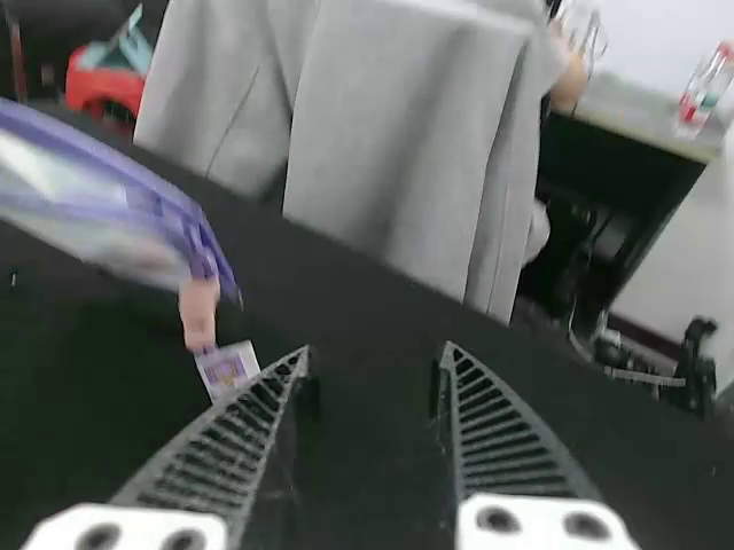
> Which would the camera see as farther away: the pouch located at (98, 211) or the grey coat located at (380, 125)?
the grey coat
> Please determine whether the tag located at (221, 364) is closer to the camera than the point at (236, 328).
yes
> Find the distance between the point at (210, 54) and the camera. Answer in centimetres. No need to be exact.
79 cm
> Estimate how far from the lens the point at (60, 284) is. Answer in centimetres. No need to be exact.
40 cm
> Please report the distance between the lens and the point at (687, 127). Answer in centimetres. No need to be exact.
150 cm
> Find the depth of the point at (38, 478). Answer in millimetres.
287 mm
